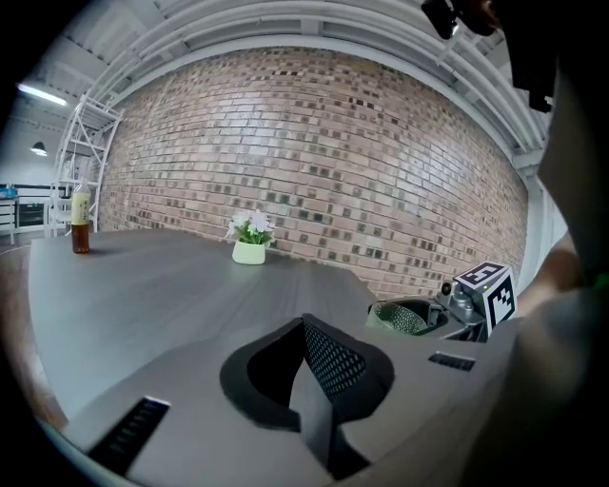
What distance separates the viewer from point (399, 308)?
17.9cm

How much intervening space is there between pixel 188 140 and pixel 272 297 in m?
1.111

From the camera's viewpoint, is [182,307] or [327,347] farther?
[182,307]

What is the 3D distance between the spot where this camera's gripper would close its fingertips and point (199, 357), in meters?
0.174

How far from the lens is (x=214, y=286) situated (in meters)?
0.303

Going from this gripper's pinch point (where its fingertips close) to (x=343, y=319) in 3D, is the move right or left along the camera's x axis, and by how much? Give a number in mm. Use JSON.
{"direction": "right", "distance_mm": 79}

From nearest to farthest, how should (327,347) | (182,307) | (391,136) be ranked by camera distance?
(327,347) → (182,307) → (391,136)

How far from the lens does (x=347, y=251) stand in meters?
0.744

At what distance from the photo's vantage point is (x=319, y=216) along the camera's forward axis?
72.5cm

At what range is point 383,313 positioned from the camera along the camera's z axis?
0.610 feet

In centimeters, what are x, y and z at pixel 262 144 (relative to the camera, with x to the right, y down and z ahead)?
(-22.9, -53.8, 68.2)

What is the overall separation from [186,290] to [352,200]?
29.84 inches

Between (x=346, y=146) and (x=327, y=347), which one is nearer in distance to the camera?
(x=327, y=347)

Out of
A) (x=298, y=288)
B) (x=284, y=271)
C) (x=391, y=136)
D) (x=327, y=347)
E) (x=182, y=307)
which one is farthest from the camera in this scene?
(x=391, y=136)

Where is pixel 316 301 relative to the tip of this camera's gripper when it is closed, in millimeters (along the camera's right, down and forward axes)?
(24, 101, 246)

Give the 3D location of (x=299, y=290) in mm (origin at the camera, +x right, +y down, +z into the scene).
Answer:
(-13, 139, 396)

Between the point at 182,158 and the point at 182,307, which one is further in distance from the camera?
the point at 182,158

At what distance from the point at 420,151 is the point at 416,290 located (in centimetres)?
89.2

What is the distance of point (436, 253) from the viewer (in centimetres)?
73.7

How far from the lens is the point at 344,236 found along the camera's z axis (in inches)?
28.94

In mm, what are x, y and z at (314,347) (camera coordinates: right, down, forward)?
(7, 70, 82)

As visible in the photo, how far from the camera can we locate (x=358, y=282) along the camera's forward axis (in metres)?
0.561

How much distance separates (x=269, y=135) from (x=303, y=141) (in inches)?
7.48

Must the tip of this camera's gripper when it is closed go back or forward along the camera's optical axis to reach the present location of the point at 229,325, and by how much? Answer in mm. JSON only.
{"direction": "forward", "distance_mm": 93}

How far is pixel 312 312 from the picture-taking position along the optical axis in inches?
11.83

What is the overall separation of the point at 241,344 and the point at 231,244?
2.098 feet

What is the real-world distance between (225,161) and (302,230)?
592mm
